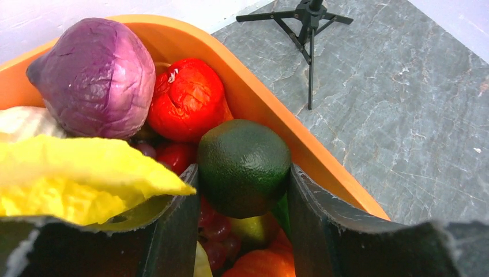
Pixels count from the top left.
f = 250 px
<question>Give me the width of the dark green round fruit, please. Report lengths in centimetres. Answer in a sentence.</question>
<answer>That'd be about 4.6 centimeters.</answer>
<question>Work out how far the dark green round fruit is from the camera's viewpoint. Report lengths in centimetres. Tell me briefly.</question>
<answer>Somewhere near 11.9 centimeters.</answer>
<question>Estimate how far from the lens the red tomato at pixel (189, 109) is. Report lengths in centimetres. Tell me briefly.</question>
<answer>15.6 centimeters.</answer>
